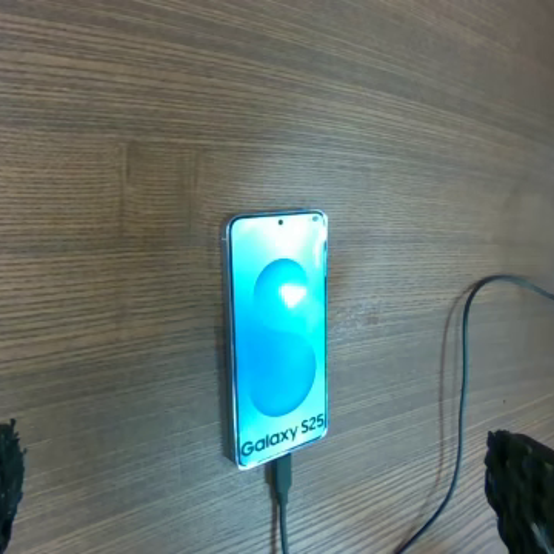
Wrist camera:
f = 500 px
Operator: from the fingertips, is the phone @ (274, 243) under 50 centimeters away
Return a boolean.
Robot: true
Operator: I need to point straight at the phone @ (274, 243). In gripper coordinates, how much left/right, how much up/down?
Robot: right 0.6 centimeters and down 3.2 centimeters
